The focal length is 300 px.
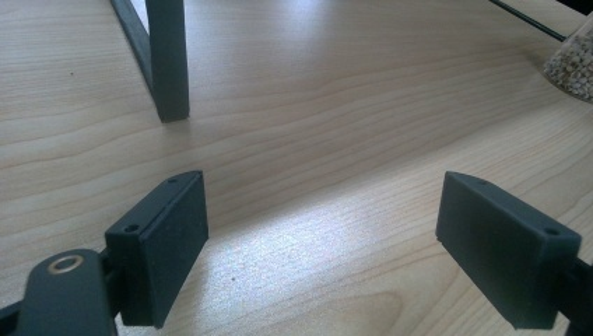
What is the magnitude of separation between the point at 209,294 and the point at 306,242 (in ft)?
0.138

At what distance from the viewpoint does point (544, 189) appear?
17.8 centimetres

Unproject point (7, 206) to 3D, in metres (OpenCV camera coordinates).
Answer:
(-0.105, 0.014, 0.109)

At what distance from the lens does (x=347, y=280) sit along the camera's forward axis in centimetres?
11.9

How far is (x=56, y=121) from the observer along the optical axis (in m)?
0.137

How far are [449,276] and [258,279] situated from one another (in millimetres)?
81

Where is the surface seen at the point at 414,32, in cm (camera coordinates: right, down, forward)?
(11.1, -12.7, 28.3)

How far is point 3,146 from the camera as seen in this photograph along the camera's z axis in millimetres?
124

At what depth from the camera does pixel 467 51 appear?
0.927 feet

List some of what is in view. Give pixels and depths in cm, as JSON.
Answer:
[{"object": "black shelf leg", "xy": [167, 62], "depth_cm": 12.2}]

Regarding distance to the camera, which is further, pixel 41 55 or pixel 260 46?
pixel 260 46

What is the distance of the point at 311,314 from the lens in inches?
4.25

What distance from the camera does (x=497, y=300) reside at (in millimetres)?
72

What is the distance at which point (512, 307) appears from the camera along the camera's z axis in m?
0.067

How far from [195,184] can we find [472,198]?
0.074m

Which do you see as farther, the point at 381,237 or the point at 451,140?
the point at 451,140

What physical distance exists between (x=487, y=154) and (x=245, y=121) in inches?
5.87

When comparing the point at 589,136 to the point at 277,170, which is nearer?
the point at 277,170
